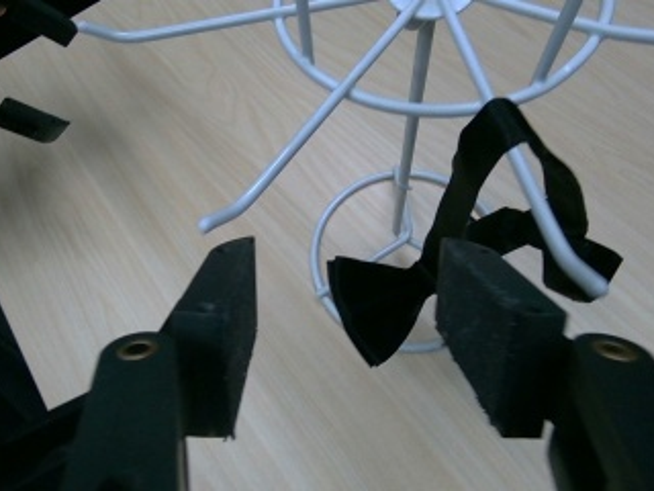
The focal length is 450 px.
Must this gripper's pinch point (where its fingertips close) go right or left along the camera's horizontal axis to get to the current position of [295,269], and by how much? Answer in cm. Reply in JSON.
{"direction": "left", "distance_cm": 2.8}

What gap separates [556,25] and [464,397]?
0.23 meters

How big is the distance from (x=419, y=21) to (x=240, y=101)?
0.913ft

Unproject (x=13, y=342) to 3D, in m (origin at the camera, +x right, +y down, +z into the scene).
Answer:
(-0.247, 0.076, 0.338)

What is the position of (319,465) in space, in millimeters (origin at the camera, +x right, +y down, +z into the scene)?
(-5, 134, 269)

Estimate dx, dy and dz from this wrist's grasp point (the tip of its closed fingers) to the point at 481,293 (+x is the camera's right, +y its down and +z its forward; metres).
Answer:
(0.024, 0.002, -0.030)

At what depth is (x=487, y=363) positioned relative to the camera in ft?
0.26

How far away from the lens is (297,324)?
30.6 centimetres

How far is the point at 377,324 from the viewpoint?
195mm

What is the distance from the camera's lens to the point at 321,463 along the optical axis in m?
0.27

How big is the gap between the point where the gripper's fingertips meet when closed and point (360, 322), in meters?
0.08

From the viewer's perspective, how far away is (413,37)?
398 millimetres

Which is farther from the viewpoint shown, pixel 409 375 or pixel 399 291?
pixel 409 375

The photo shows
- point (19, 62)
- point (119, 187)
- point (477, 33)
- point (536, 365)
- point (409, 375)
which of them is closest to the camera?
point (536, 365)

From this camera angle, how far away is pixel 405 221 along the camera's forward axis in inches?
11.77

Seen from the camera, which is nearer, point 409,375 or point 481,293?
point 481,293

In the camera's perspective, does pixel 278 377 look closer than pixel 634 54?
Yes

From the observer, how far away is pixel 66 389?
11.81 inches

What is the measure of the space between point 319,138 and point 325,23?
0.13m

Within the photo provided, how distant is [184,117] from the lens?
0.39 metres

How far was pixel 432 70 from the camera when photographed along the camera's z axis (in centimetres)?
38.3

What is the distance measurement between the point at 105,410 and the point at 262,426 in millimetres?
246

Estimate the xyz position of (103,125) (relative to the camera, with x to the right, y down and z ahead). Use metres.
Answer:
(-0.203, -0.109, 0.394)

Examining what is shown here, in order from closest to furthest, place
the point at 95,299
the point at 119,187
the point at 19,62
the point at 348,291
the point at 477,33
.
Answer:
1. the point at 348,291
2. the point at 95,299
3. the point at 119,187
4. the point at 477,33
5. the point at 19,62

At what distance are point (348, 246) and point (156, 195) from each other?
16.4 cm

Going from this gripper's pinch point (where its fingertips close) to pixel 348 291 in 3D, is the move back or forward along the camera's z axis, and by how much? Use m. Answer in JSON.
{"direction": "forward", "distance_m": 0.078}

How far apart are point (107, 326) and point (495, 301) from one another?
0.31 metres
